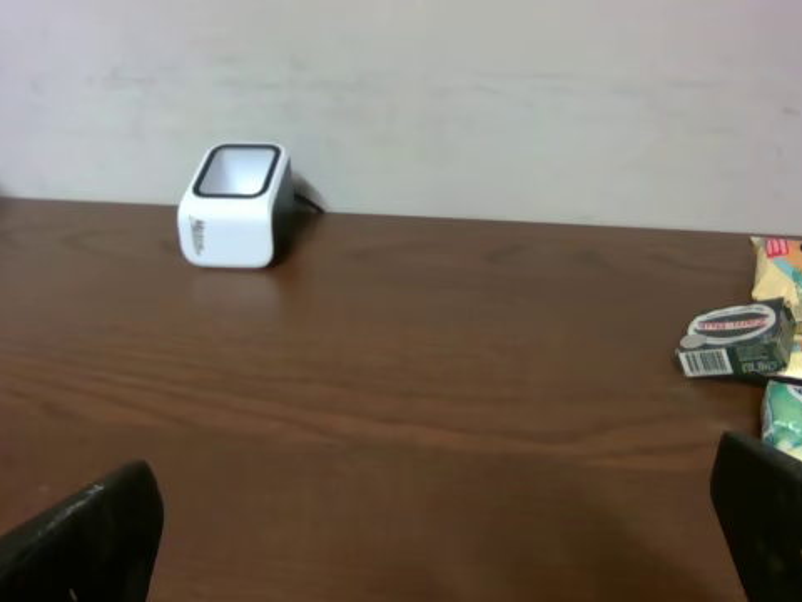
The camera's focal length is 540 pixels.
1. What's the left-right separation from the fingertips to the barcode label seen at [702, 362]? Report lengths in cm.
Right: 18.7cm.
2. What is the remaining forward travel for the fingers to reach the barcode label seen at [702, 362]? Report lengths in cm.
Approximately 24.2cm.
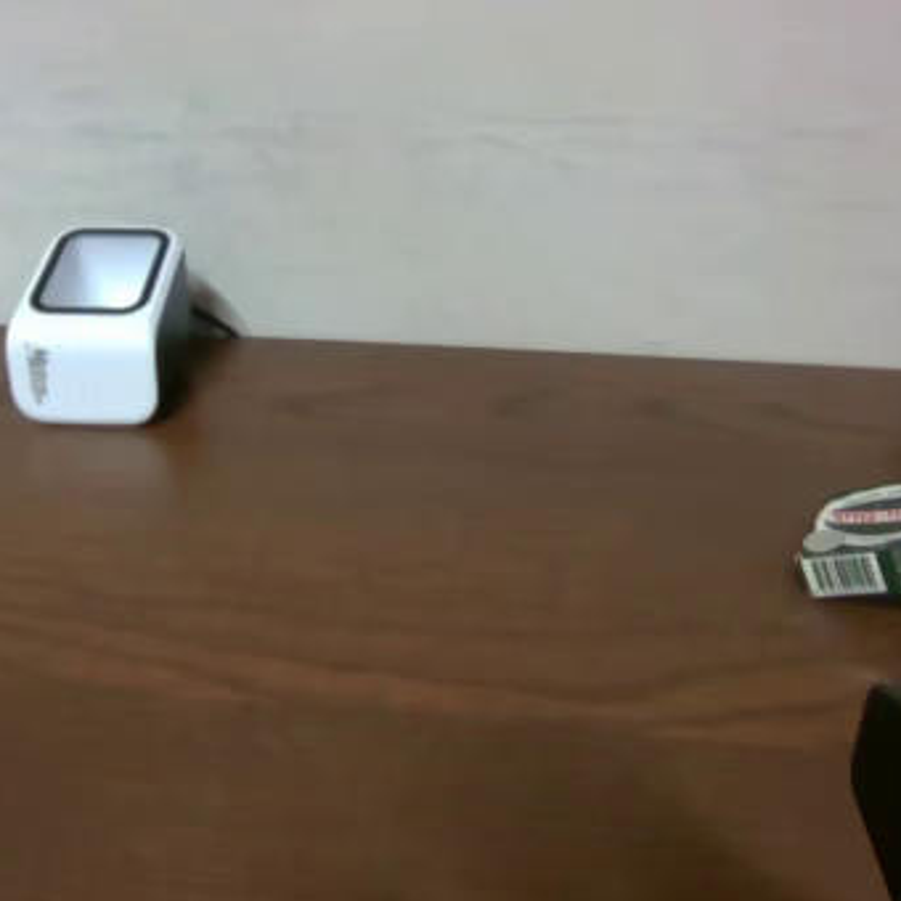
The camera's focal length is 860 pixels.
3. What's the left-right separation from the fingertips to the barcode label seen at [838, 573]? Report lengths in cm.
Right: 18.7cm.
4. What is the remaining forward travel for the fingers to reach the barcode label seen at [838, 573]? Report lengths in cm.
Approximately 24.1cm.
